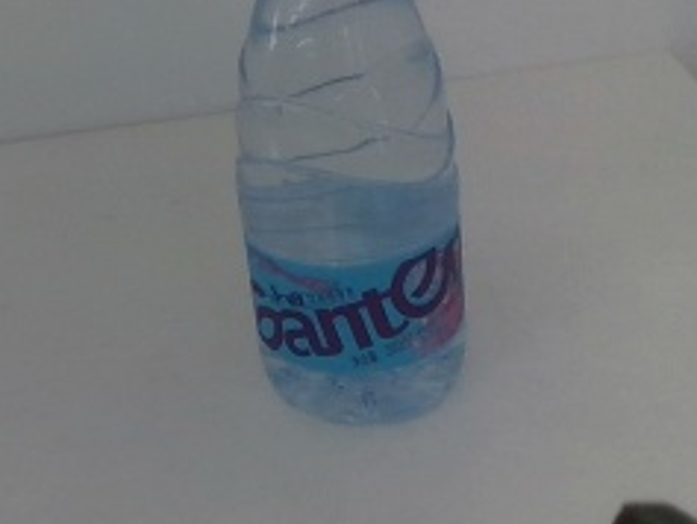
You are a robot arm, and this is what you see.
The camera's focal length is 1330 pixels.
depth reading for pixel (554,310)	47 centimeters
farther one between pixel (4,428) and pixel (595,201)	pixel (595,201)
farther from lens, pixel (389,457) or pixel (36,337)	pixel (36,337)
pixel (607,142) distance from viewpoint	58 centimeters
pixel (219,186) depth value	57 centimeters
